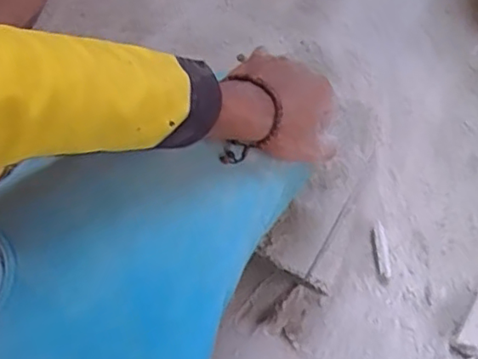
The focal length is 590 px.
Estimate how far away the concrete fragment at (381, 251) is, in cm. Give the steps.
Edges: (378, 221), (386, 282)
Physical size ≈ 7.2 cm
Apparent size = √((386 - 378)² + (282 - 221)²) = 62 px
Distance from the camera = focal length × physical size / apparent size = 590 × 7.2 / 62 = 68.5 cm
